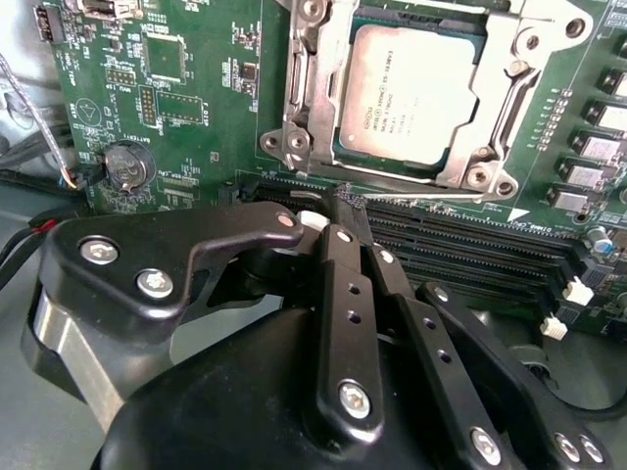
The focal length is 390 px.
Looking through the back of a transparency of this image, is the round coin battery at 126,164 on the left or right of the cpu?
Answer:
right
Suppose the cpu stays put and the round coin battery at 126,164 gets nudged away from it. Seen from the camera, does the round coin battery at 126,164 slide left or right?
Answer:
left
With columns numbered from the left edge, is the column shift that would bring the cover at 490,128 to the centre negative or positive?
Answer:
negative
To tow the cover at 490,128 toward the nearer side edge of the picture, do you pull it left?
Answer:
no
